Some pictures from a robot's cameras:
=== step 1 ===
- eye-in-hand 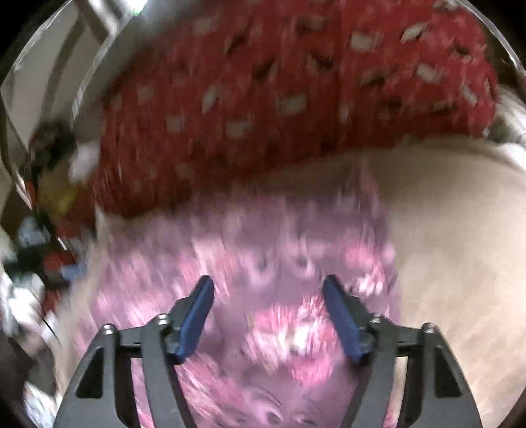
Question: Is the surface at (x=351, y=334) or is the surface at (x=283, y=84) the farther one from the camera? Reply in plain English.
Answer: The surface at (x=283, y=84) is farther.

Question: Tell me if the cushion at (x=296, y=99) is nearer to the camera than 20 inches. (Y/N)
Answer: Y

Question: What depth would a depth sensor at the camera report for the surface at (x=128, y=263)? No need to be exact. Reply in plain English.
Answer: It's 9 inches away.

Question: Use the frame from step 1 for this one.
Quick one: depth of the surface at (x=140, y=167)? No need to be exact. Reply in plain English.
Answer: Roughly 14 inches from the viewpoint.

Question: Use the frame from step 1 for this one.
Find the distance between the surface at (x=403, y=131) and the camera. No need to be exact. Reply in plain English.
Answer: The surface at (x=403, y=131) sits about 8 inches away.

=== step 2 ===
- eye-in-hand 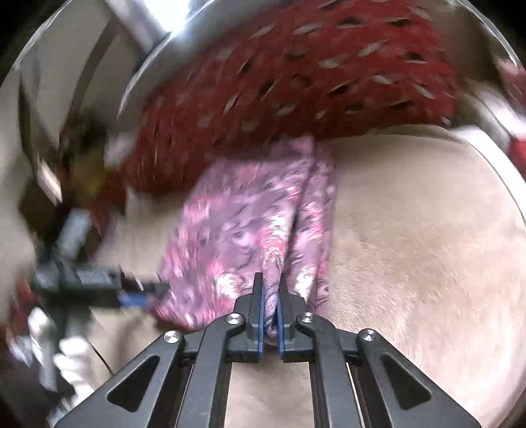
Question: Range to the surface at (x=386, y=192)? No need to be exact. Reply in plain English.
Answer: 7 inches from the camera.

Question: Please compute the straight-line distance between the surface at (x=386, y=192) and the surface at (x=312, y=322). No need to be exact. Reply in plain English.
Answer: Straight line: 7 inches.

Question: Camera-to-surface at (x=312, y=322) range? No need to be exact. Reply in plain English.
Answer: Its depth is about 3 inches.

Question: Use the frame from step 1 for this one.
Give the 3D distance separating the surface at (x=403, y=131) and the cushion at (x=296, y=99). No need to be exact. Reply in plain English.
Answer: About 6 inches apart.

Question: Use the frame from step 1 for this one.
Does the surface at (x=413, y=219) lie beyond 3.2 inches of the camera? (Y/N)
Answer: Y

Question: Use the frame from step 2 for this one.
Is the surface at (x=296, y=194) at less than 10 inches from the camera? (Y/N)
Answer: Y

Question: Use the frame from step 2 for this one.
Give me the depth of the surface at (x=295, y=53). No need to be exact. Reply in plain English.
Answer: The surface at (x=295, y=53) sits about 10 inches away.

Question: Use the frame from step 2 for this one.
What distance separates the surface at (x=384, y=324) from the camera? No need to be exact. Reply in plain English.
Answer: Looks like 5 inches.

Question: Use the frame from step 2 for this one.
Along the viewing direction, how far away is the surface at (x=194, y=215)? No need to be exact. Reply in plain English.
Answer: 11 inches from the camera.

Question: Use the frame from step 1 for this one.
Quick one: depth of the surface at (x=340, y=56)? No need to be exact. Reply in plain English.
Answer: The surface at (x=340, y=56) sits about 6 inches away.

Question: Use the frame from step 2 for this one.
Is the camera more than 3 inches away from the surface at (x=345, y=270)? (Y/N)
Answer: Y

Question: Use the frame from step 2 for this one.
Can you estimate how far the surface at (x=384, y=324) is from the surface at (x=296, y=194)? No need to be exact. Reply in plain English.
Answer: The distance is about 5 inches.

